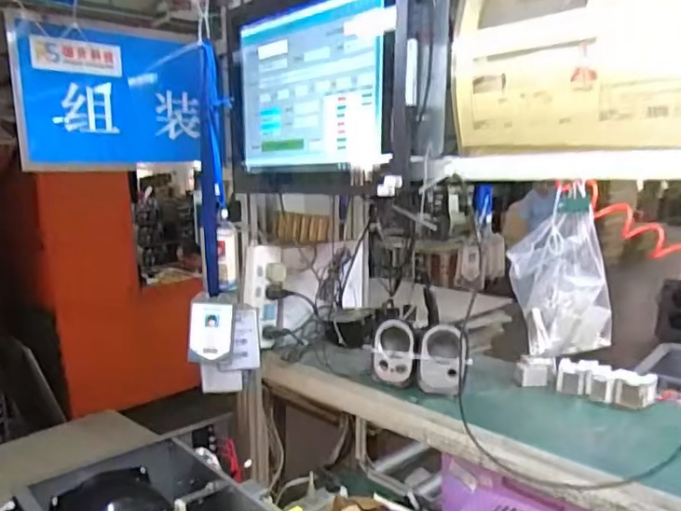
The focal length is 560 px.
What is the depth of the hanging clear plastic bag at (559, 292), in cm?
102.2
